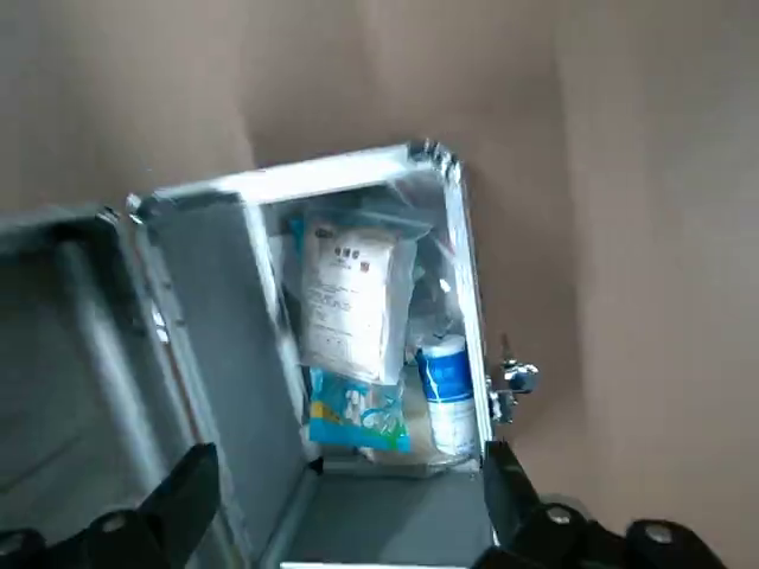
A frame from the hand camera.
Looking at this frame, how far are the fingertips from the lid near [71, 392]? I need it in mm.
153 mm

